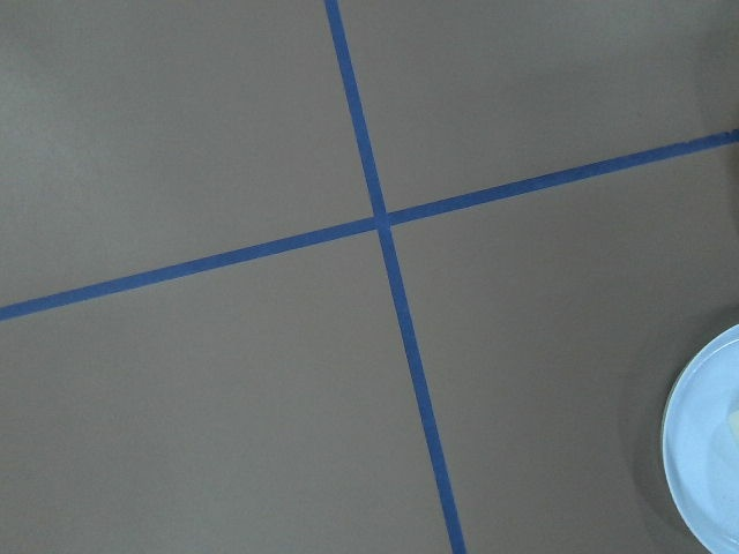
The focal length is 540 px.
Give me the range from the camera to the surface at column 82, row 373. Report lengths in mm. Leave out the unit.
401
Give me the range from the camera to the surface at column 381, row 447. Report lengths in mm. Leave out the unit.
392
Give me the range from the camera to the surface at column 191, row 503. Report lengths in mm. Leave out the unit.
393
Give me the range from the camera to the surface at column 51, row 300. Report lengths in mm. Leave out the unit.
405
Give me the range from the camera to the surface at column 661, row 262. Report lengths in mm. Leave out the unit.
394
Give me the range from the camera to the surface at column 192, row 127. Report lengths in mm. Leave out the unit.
410
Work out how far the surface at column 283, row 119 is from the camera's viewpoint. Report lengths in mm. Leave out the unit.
408
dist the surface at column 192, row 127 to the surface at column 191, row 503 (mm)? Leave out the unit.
281
